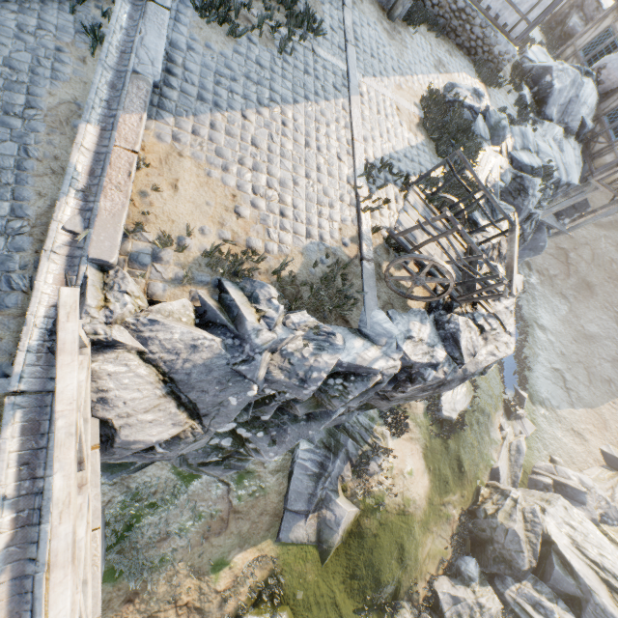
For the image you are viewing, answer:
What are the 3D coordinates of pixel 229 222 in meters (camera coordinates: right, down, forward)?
(-1.21, -1.31, 4.68)

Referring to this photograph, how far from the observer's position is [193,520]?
8.40m

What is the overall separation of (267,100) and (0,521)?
6799 millimetres

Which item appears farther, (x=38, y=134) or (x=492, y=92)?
(x=492, y=92)

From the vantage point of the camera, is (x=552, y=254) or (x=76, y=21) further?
(x=552, y=254)

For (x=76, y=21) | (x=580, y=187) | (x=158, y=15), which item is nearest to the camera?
(x=158, y=15)

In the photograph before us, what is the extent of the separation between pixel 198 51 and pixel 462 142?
6.89m

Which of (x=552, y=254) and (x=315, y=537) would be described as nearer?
(x=315, y=537)

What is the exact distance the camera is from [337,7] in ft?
26.3

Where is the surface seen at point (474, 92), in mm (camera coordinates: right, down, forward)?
(5091, -6665, 9500)

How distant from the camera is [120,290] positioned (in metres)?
3.47

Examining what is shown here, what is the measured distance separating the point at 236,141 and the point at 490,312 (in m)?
5.95

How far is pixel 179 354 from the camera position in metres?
3.62

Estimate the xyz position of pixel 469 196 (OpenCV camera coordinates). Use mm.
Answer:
(2878, -2014, 5531)

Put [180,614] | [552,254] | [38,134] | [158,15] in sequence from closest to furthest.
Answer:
1. [38,134]
2. [158,15]
3. [180,614]
4. [552,254]

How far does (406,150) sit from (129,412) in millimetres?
7946

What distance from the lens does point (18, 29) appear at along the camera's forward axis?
494cm

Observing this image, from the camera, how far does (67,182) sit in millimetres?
3680

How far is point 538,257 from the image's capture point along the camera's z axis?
2991 cm

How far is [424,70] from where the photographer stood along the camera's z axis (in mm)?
9445

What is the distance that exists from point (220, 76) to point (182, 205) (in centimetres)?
281

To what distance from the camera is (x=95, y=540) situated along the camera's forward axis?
9.39 ft

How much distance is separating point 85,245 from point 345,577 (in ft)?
44.5
